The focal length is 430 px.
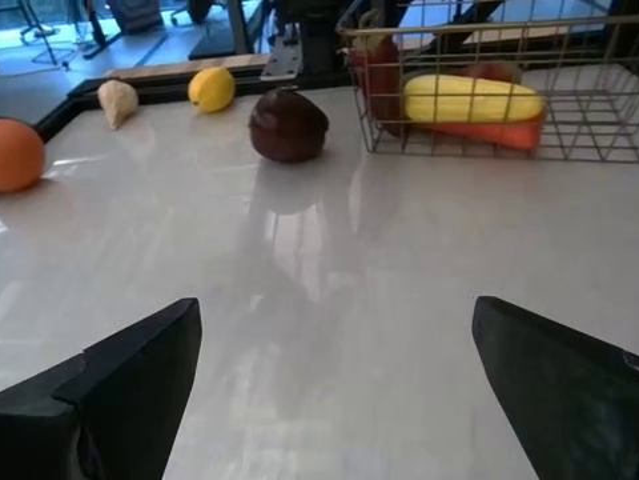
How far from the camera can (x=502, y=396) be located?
96mm

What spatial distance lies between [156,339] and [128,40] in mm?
4419

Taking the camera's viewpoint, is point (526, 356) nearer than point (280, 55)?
Yes

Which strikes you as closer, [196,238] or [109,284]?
[109,284]

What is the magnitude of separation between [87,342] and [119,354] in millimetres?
246

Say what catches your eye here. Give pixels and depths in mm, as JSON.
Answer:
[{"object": "orange", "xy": [1, 154], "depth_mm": 413}]

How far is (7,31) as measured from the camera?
3973 millimetres

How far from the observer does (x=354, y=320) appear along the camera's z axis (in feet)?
0.902

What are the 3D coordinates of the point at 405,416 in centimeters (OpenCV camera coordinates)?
(4.4, 9.2, 22.5)

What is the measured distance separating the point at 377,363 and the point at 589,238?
0.185m

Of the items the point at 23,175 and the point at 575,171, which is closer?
the point at 575,171

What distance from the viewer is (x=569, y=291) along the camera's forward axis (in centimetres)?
27.8

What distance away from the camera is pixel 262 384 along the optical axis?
246 millimetres

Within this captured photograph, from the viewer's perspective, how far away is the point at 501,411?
0.223m

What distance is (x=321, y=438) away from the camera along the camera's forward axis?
0.219 meters

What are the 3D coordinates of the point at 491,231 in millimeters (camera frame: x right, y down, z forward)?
(128, -6, 328)

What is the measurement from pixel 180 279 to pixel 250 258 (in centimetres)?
5.5

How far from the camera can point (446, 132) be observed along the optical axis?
1.368 ft
